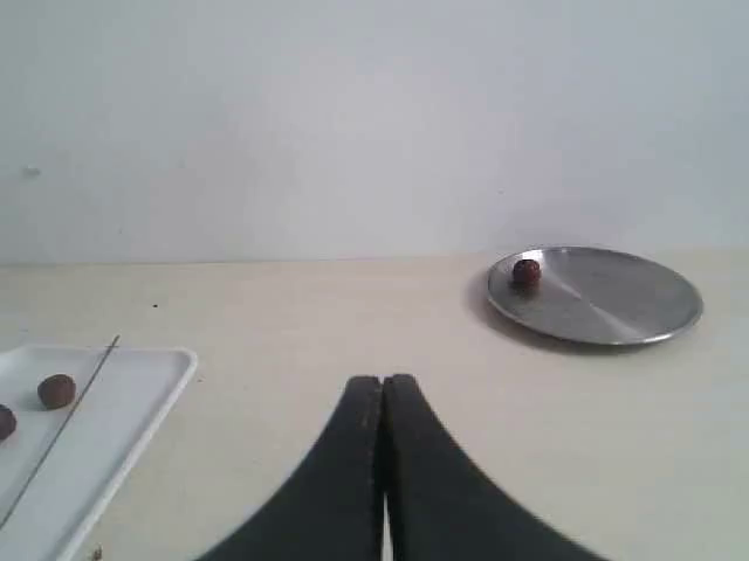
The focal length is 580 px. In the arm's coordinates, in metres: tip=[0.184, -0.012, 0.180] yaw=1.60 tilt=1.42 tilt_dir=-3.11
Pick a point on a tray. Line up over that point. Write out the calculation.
Tray: pixel (142, 387)
Where the gripper would land: below the picture
Gap right in the picture ≈ -0.196 m
Gap up in the picture ≈ 0.284 m
Picture right, in the arm's axes = (cos(yaw), sin(yaw)) = (cos(1.60), sin(1.60)) = (-0.029, 1.000)
Picture up, in the arm's axes = (-sin(yaw), cos(yaw)) = (-1.000, -0.029)
Move = gap right * picture right + gap up * picture up = -0.196 * (-0.029, 1.000) + 0.284 * (-1.000, -0.029) = (-0.278, -0.204) m
Target = tip + move = (0.184, -0.012) + (-0.278, -0.204) = (-0.094, -0.216) m
Length of the move = sqrt((-0.278)^2 + (-0.204)^2) = 0.345 m
Already lined up (within 0.02 m)? 0.345 >= 0.02, so no
